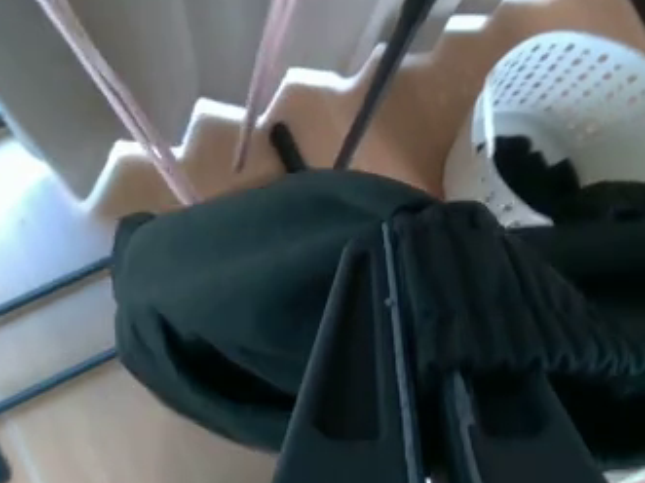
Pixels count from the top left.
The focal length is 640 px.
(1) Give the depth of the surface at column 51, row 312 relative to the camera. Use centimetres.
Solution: 126.2 centimetres.
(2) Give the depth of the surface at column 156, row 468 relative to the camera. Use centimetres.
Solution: 122.8 centimetres.
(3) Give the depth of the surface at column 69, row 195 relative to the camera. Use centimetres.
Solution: 131.1 centimetres.
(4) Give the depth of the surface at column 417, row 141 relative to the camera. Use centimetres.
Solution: 146.3 centimetres.
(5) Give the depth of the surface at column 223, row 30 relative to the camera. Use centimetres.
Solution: 108.2 centimetres.
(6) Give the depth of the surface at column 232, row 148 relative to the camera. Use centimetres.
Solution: 137.4 centimetres.
